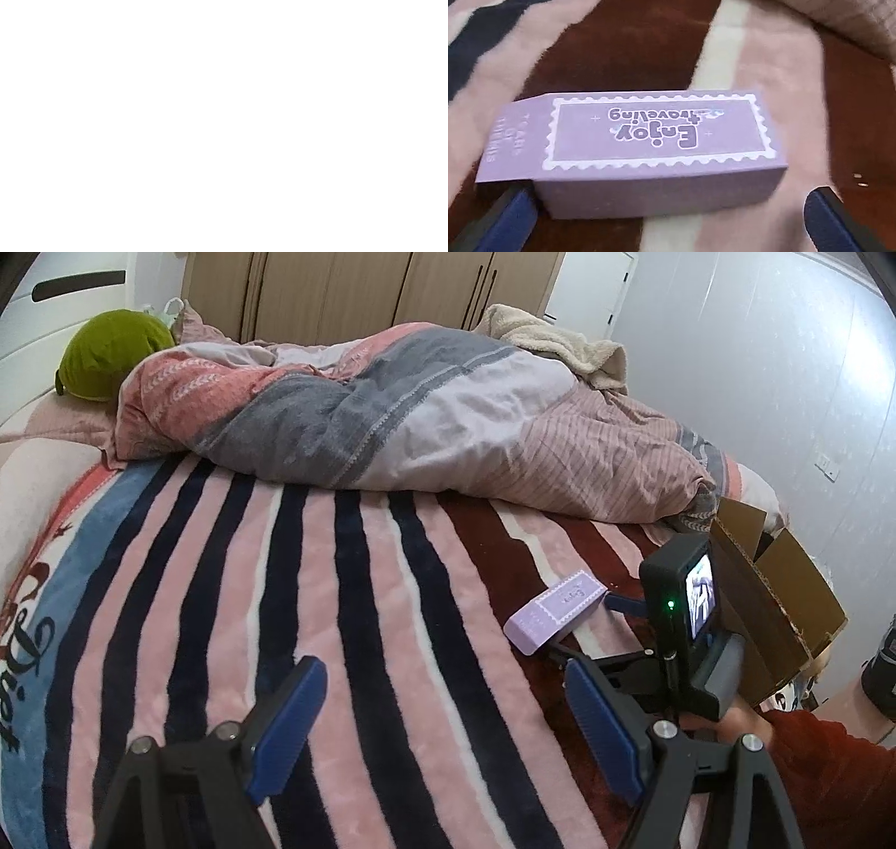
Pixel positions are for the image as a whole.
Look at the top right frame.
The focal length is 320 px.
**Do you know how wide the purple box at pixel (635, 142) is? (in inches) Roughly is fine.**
2 inches

